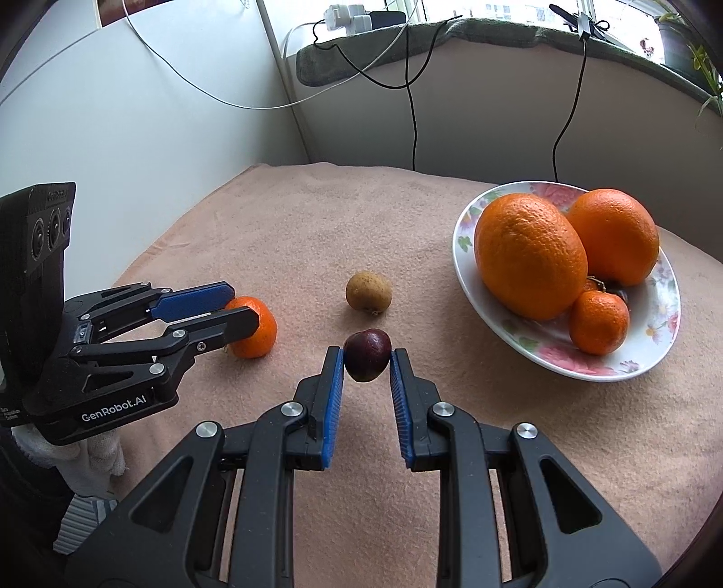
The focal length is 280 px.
1. Between the spot at (561, 130) and the spot at (407, 52), what's the distance, in centimeters? Return JSON.
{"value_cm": 24.8}
2. Looking from the camera, how much further away is the spot at (252, 76) than the spot at (561, 130), in centimeters? Return JSON.
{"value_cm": 11.5}
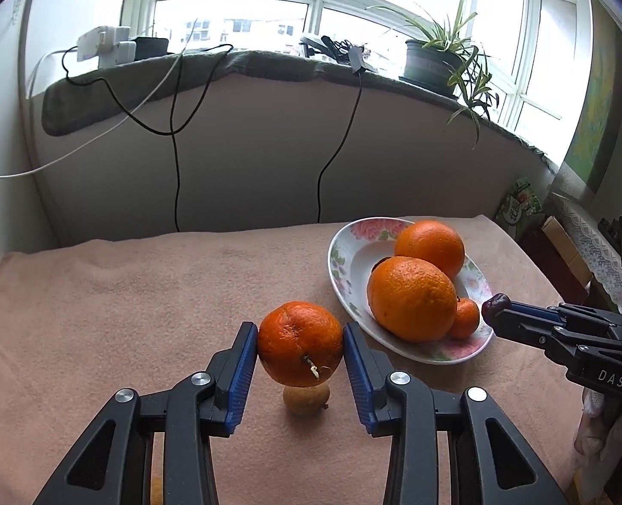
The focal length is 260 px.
3. Between the spot at (252, 387) and the spot at (372, 362), what's the distance, in centimeters? Return JSON.
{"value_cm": 10.8}
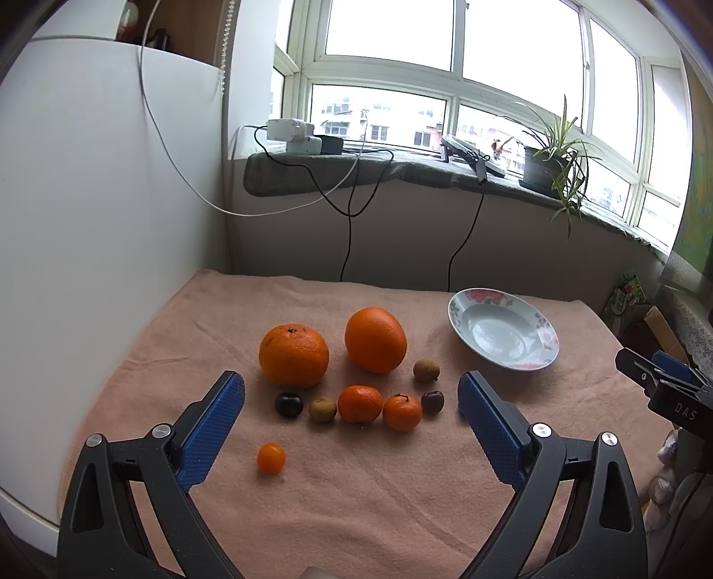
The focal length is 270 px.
4. Between the spot at (223, 154) and the spot at (516, 134), what's the distance, in centimeters? Return JSON.
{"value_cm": 137.1}
